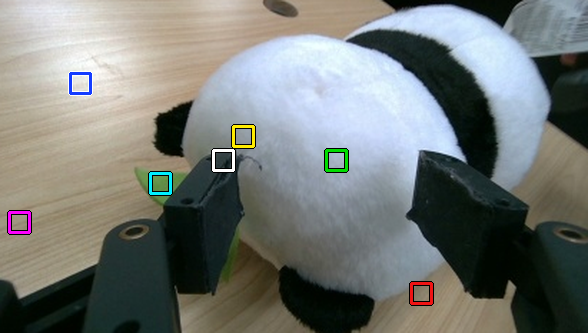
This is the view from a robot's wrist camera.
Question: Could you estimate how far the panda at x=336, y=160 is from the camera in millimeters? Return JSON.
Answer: {"answer_mm": 129}

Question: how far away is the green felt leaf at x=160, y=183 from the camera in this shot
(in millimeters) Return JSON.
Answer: {"answer_mm": 179}

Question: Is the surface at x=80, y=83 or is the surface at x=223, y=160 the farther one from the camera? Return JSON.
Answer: {"answer": "surface at x=80, y=83"}

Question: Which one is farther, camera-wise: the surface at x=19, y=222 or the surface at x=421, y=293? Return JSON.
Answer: {"answer": "surface at x=421, y=293"}

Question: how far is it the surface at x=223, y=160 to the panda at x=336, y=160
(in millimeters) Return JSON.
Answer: {"answer_mm": 52}

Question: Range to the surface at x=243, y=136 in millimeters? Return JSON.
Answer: {"answer_mm": 136}

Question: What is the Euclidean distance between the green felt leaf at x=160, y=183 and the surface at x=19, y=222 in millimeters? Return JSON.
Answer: {"answer_mm": 68}

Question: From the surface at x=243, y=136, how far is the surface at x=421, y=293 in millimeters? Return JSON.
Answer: {"answer_mm": 158}

